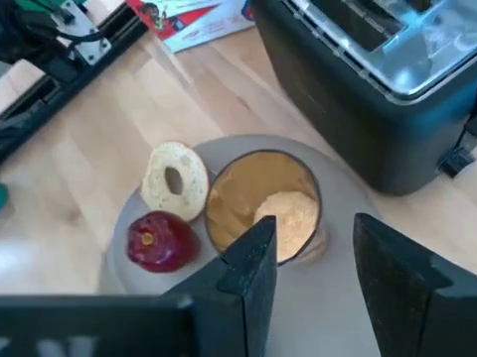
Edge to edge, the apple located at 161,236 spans 7.5 centimetres.
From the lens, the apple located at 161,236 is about 33.6 centimetres away.
